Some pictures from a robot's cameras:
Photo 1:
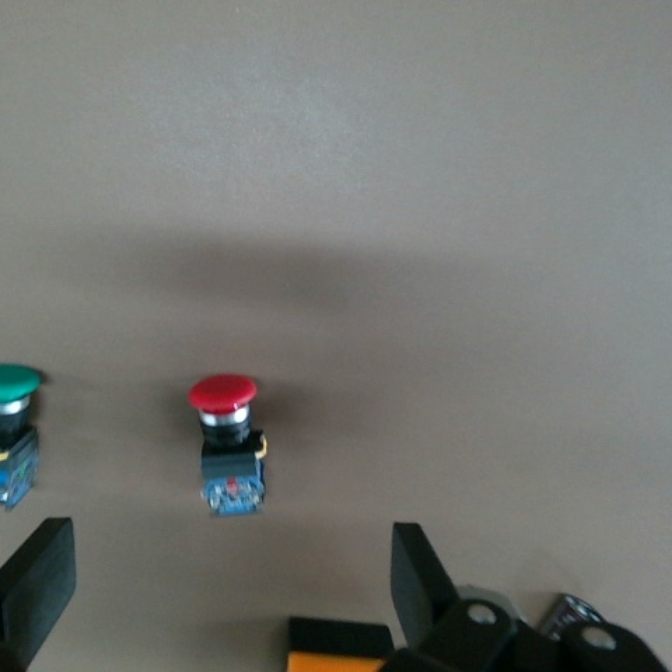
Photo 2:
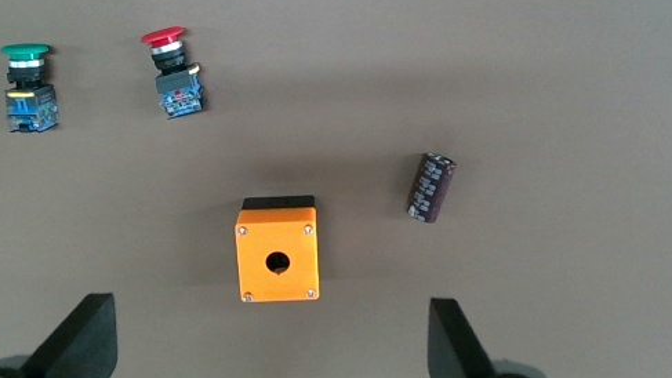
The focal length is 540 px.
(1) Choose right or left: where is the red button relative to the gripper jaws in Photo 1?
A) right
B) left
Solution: B
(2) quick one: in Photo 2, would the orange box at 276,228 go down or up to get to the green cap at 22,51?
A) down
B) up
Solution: B
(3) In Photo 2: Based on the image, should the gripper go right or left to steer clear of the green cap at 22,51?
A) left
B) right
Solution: B
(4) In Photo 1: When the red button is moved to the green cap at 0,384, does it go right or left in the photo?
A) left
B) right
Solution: A
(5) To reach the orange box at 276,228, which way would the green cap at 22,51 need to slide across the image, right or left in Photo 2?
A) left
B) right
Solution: B
